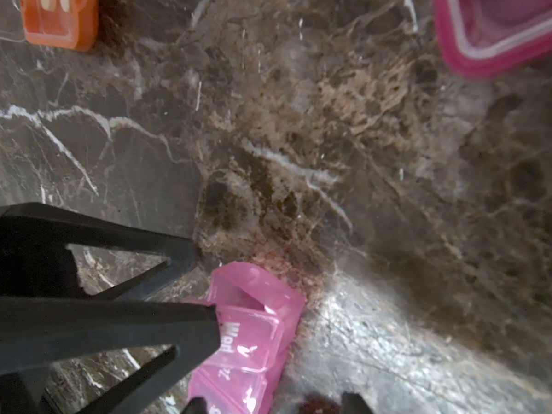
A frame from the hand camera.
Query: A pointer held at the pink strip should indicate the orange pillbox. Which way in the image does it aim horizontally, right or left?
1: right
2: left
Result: 2
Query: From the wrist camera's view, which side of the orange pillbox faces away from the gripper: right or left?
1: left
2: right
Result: 1
